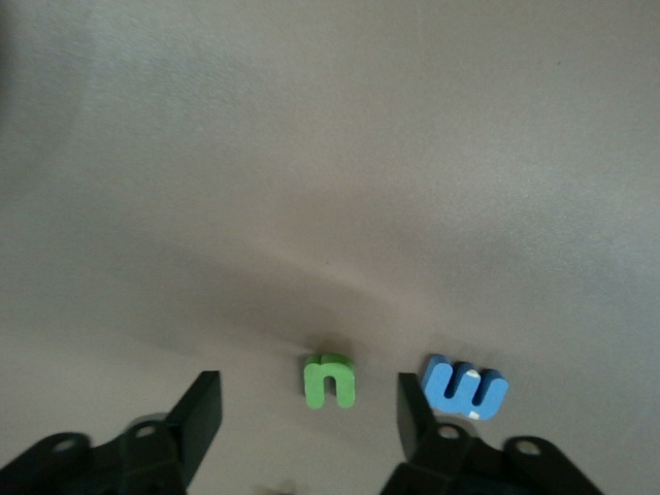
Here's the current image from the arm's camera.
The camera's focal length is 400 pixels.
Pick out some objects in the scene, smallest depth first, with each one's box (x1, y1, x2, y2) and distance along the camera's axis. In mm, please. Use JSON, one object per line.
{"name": "green letter n", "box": [304, 354, 355, 409], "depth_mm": 184}
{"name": "blue letter m", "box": [422, 355, 508, 420], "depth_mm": 185}

